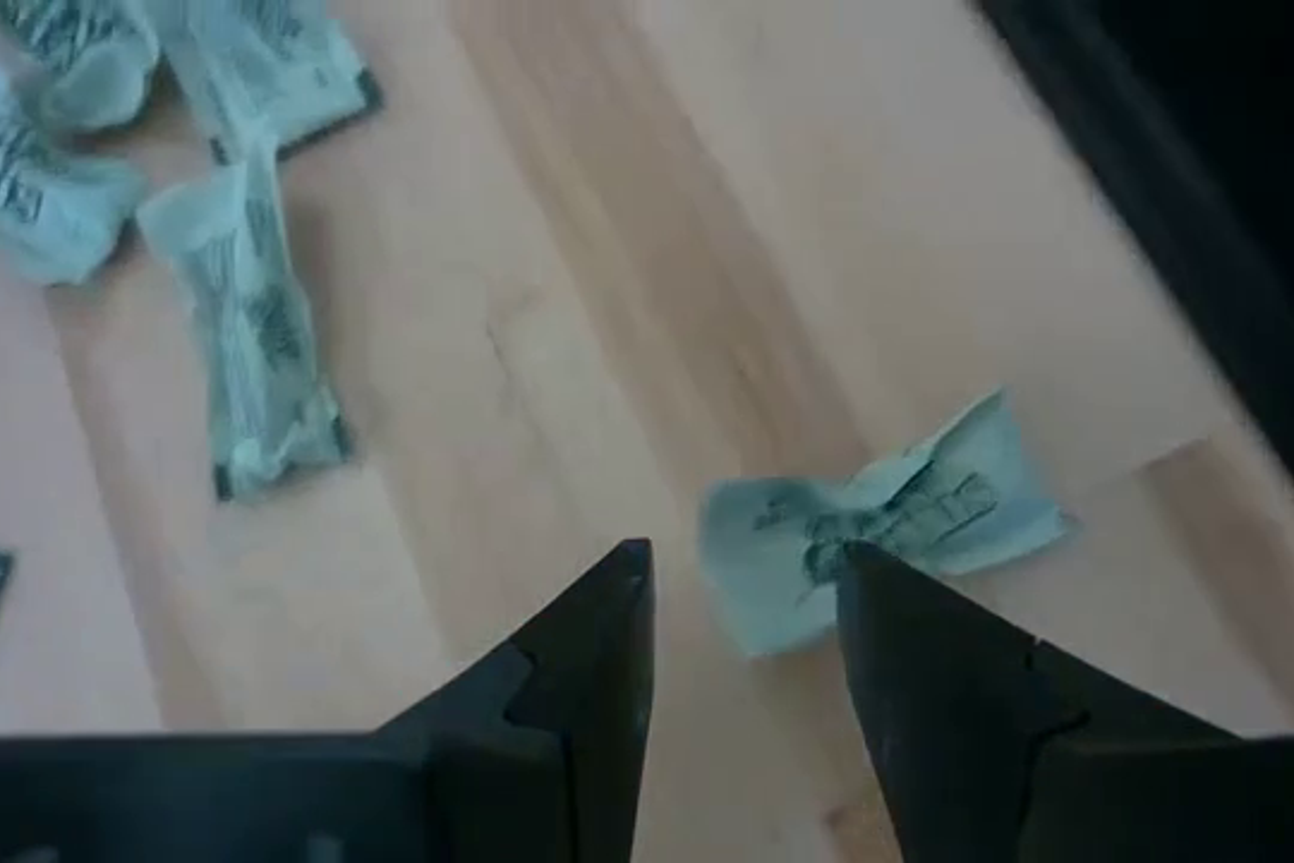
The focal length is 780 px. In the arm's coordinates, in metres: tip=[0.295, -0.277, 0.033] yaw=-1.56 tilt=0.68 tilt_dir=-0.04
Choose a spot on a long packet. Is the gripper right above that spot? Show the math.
Long packet: pixel (209, 224)
Where the gripper would land: (739, 586)
Gap right in the picture ≈ -0.095 m
Gap up in the picture ≈ 0.064 m
Picture right, in the arm's axes = (cos(yaw), sin(yaw)) = (cos(-1.56), sin(-1.56)) = (0.011, -1.000)
Picture up, in the arm's axes = (-sin(yaw), cos(yaw)) = (1.000, 0.011)
Move = gap right × picture right + gap up × picture up = -0.095 × (0.011, -1.000) + 0.064 × (1.000, 0.011) = (0.063, 0.096) m
Target = tip + move = (0.295, -0.277) + (0.063, 0.096) = (0.358, -0.181) m
Length of the move = √(0.063² + 0.096²) = 0.115 m
Lined up (within 0.02 m)? 0.115 ≥ 0.02, so no
